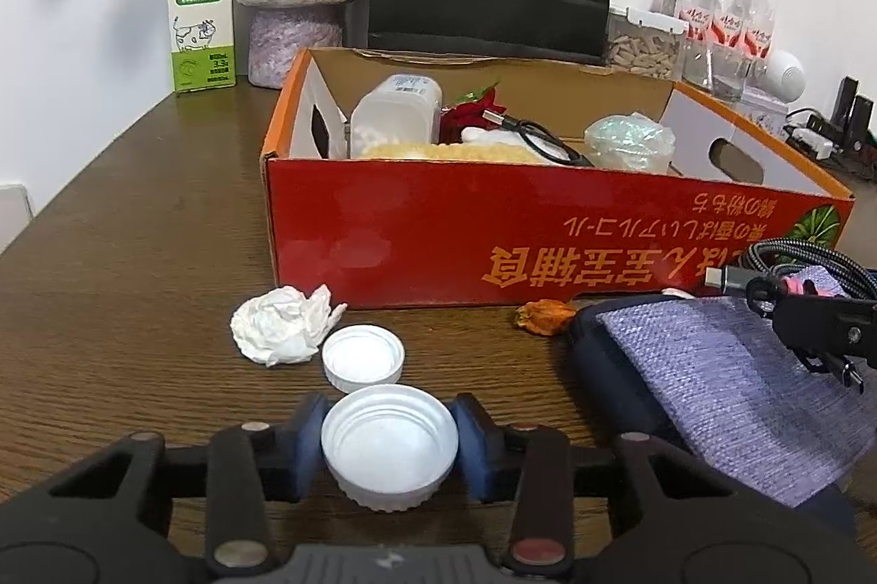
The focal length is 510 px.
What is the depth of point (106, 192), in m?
0.313
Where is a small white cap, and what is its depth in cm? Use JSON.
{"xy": [364, 357], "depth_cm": 18.6}
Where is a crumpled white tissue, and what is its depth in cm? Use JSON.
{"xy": [287, 325], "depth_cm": 19.0}
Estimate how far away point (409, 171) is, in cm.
18.0
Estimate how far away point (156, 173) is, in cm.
34.0
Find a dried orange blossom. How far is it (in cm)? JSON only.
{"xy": [546, 316], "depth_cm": 20.8}
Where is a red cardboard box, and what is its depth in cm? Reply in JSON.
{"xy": [465, 240], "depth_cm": 20.1}
